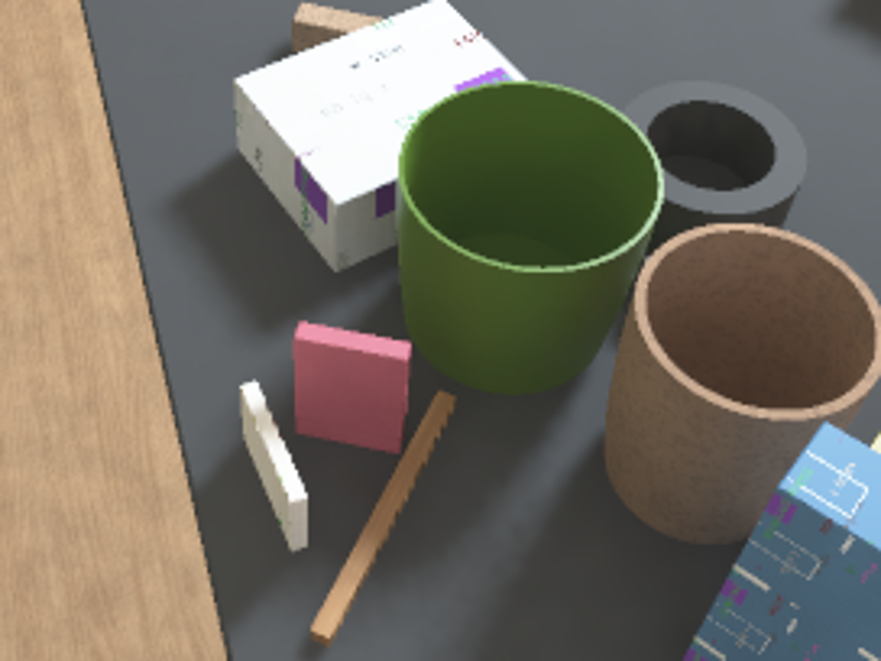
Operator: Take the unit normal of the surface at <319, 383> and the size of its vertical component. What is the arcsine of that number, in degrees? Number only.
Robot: 0
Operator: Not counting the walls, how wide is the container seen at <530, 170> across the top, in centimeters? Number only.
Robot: 13
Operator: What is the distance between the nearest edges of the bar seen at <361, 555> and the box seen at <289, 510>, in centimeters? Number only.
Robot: 2
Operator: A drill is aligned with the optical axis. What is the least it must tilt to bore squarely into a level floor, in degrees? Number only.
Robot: 37
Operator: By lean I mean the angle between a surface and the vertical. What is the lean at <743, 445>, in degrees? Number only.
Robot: 1
